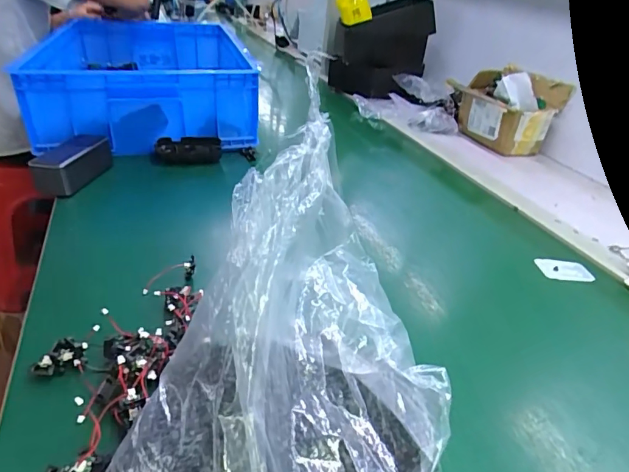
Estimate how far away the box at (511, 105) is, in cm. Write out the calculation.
Endpoints: (449, 84), (573, 85)
Physical size ~ 28.4 cm
Size in the image = sqrt((573 - 449)**2 + (85 - 84)**2) = 124 px
Focal length ~ 460 px
Distance from the camera = focal length * physical size / size in the image = 460 * 28.4 / 124 = 105.4 cm
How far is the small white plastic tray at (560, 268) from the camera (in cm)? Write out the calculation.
Endpoints: (537, 267), (592, 274)
Physical size ~ 7.3 cm
Size in the image = sqrt((592 - 537)**2 + (274 - 267)**2) = 55 px
Distance from the camera = focal length * physical size / size in the image = 460 * 7.3 / 55 = 61.1 cm
